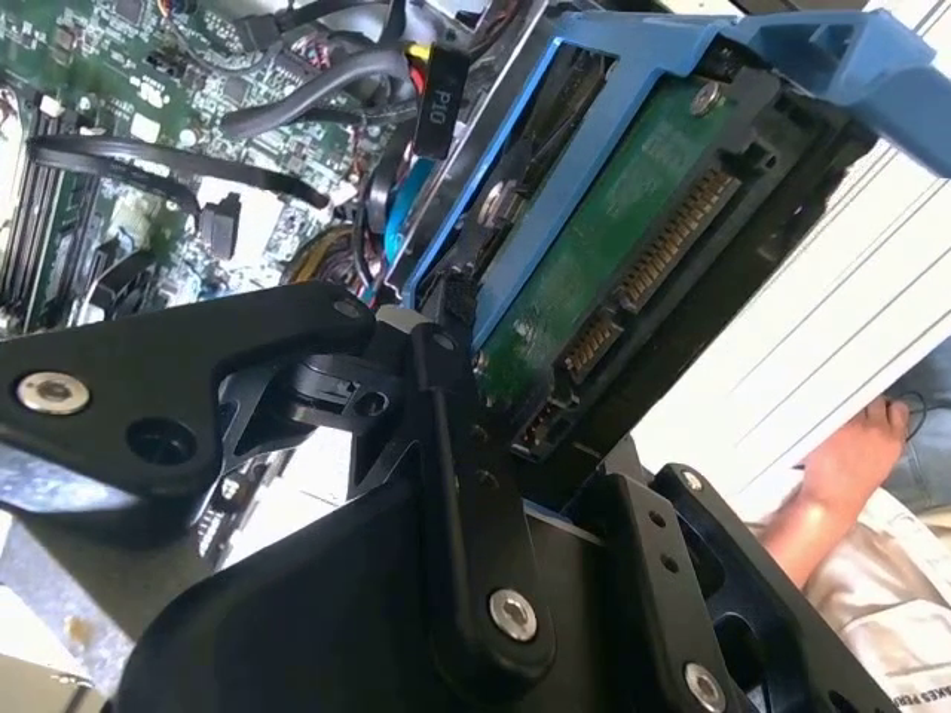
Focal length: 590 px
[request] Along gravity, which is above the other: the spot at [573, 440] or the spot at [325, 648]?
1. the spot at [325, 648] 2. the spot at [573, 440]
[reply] 1
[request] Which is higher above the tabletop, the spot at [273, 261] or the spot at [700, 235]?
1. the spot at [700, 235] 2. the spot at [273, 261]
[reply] 1
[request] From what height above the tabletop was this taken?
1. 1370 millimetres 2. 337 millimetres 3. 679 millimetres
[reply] 2
